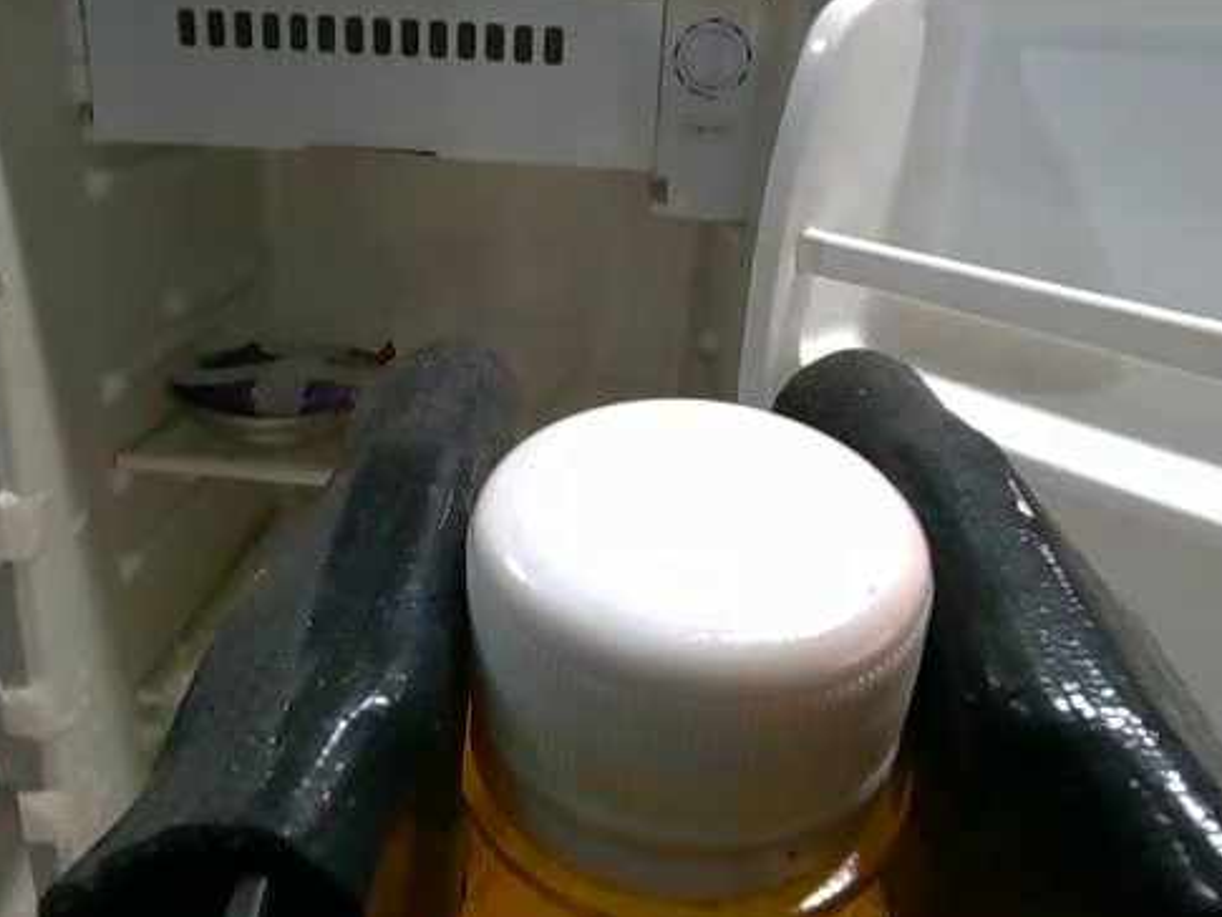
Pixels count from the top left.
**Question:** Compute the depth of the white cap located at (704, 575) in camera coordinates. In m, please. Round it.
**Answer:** 0.06 m.

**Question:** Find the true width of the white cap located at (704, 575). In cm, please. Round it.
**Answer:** 3 cm.

